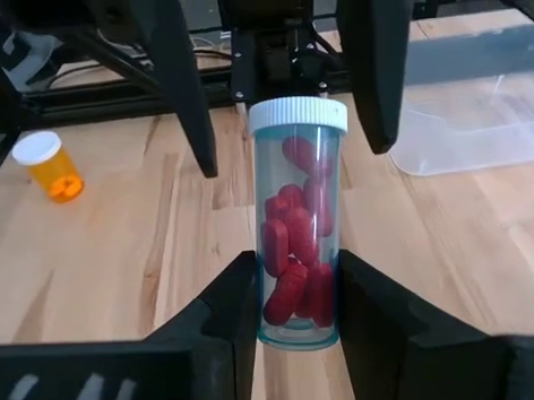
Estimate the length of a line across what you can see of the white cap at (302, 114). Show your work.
True size ≈ 2.6 cm
Edges: (249, 115), (346, 114)
Size in the image = √((346 − 249)² + (115 − 114)²) = 97 px
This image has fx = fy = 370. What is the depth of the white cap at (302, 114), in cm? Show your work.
Depth = focal length × true size ÷ size in the image = 370 × 2.6 ÷ 97 = 9.9 cm
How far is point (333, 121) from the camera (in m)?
0.094
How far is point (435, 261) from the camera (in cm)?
30.3
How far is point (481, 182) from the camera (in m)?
0.353
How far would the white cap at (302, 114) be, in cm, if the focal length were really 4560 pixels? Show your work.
Depth = focal length × true size ÷ size in the image = 4560 × 2.6 ÷ 97 = 122.2 cm
